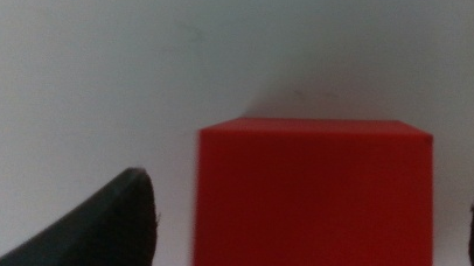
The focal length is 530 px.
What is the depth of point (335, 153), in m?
0.114
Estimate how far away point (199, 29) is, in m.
0.165
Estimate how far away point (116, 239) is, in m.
0.096
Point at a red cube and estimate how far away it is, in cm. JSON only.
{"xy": [314, 187], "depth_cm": 11.4}
